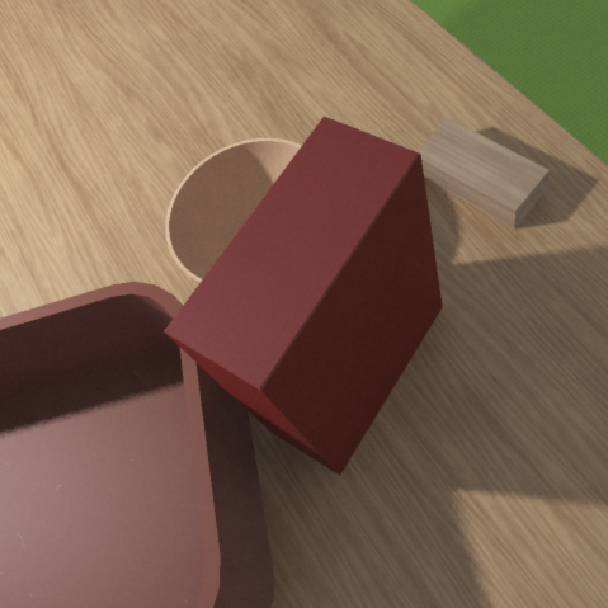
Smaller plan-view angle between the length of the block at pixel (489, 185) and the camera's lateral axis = 42°
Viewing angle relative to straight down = 29°
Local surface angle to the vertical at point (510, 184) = 90°
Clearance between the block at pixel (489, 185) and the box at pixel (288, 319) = 71 mm
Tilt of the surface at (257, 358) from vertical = 90°
